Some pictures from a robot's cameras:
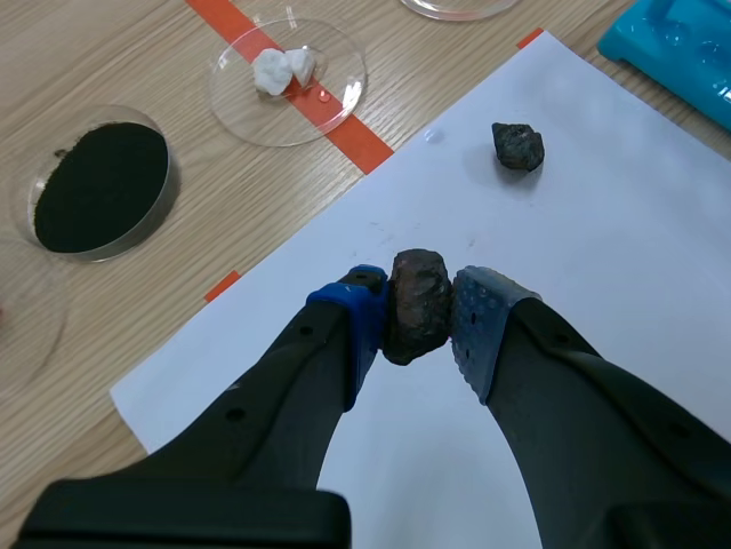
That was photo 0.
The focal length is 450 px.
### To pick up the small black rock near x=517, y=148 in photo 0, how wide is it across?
1 inch.

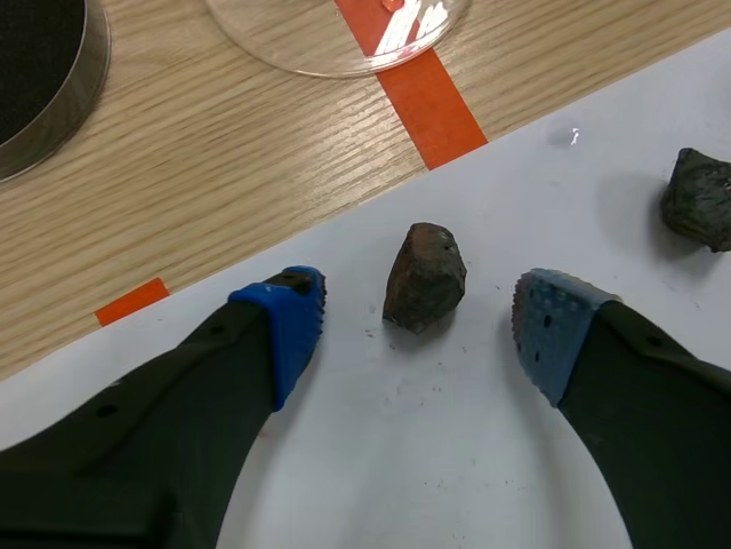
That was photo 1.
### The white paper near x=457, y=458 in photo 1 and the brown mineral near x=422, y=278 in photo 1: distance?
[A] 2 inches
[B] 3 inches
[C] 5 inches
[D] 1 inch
[A] 2 inches

